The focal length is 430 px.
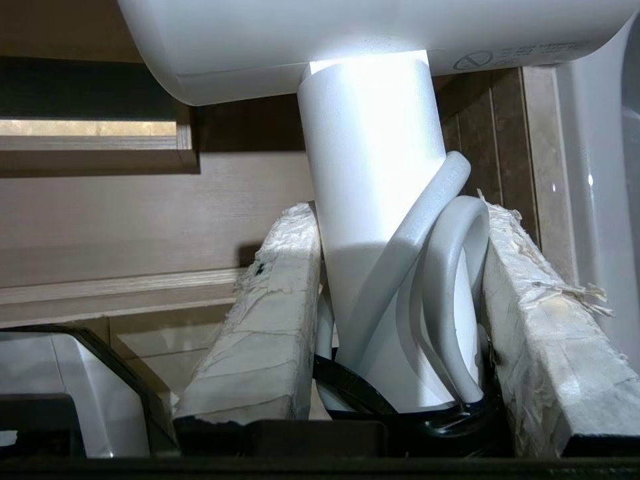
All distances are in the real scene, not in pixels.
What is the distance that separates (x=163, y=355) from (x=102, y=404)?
244 millimetres

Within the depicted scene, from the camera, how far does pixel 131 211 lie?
651 millimetres

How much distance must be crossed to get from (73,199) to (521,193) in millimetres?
591

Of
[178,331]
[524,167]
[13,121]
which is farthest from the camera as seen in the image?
[178,331]

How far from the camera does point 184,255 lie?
666 mm

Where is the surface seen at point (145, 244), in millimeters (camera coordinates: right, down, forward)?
(-253, 6, 653)

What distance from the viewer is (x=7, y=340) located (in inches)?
25.63

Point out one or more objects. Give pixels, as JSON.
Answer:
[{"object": "looped white cord", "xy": [451, 267]}]

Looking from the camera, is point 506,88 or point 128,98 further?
point 128,98

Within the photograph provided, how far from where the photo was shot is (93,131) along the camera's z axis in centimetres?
64.1

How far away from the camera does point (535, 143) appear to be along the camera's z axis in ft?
1.361

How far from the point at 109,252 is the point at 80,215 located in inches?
2.55

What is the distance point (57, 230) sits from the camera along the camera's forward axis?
0.624 meters

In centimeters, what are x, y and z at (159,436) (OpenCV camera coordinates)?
(-26.5, 32.6, 73.1)

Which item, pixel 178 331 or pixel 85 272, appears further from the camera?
pixel 178 331

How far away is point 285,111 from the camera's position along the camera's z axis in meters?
0.752

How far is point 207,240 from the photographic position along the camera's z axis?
678 mm

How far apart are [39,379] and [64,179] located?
0.291 meters
